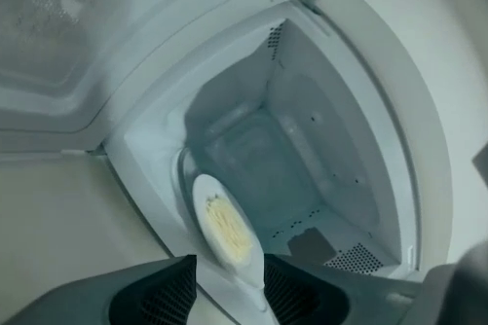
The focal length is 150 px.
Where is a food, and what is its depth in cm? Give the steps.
Location: (228, 226)
Edges: (212, 198), (247, 260)
Size in the image = √((247 − 212)² + (260 − 198)²) = 71 px
True size ≈ 8.9 cm
Distance from the camera = focal length × true size ÷ size in the image = 150 × 8.9 ÷ 71 = 18.8 cm
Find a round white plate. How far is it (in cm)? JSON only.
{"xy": [206, 187], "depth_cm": 18.1}
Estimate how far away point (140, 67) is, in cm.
7.5
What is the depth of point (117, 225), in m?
0.111
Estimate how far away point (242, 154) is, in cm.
36.7
